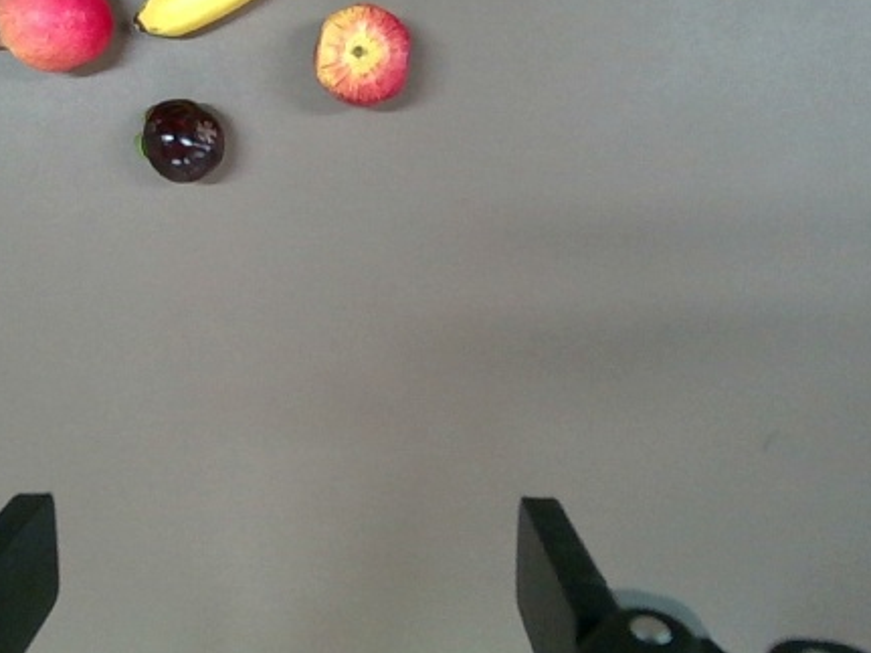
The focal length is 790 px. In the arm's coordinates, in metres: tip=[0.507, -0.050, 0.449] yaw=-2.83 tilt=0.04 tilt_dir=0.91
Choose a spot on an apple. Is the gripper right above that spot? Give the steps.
Apple: pixel (366, 55)
Going straight down, the gripper lands at: (343, 255)
Offset right in the image ≈ 0.020 m
Offset up in the image ≈ 0.146 m
Image right, in the arm's axes = (cos(yaw), sin(yaw)) = (cos(-2.83), sin(-2.83)) = (-0.952, -0.307)
Image up, in the arm's axes = (-sin(yaw), cos(yaw)) = (0.307, -0.952)
Move = offset right × image right + offset up × image up = 0.020 × (-0.952, -0.307) + 0.146 × (0.307, -0.952) = (0.026, -0.145) m
Target = tip + move = (0.507, -0.050) + (0.026, -0.145) = (0.533, -0.195) m
Length of the move = √(0.026² + (-0.145)²) = 0.147 m
Lined up (within 0.02 m)? 0.147 ≥ 0.02, so no
